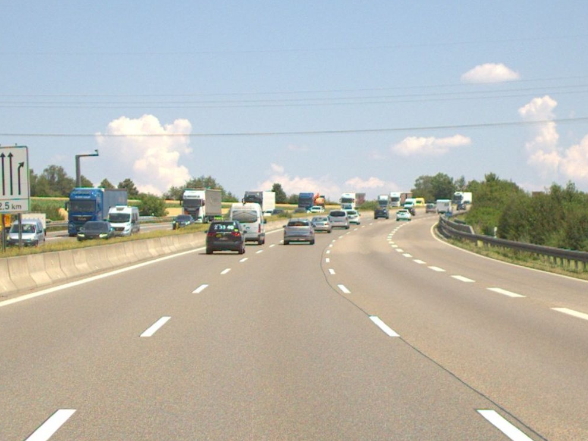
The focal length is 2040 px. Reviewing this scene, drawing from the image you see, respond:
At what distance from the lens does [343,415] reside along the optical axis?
1700 centimetres

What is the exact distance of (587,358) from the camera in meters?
24.7

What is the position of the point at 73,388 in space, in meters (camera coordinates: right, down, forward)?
(-2.13, 1.61, 19.57)

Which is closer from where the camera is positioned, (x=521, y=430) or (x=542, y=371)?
(x=521, y=430)

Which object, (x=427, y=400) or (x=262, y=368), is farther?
(x=262, y=368)

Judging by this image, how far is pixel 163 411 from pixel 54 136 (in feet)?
147

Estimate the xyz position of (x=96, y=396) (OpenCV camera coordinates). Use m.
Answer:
(-1.83, 1.61, 18.76)

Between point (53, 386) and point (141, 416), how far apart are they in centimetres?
307

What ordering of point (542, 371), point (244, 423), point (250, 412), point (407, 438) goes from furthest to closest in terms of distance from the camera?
point (542, 371)
point (250, 412)
point (244, 423)
point (407, 438)

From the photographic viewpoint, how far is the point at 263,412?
1727 cm

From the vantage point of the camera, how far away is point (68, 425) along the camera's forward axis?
1596cm

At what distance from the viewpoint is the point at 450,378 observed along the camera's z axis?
21034 mm

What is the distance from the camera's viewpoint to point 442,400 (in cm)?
1850

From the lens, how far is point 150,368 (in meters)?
22.5

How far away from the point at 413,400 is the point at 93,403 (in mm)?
2900

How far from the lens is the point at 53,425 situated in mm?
15939

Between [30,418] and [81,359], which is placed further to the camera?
[81,359]

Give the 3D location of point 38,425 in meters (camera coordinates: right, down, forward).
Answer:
(-2.00, 1.60, 15.93)

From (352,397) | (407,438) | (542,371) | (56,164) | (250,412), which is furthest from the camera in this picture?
(56,164)

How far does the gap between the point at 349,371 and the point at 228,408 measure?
4593mm

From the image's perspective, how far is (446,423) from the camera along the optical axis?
16404 mm

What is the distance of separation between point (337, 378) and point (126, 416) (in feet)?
15.3

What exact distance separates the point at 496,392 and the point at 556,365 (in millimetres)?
4216
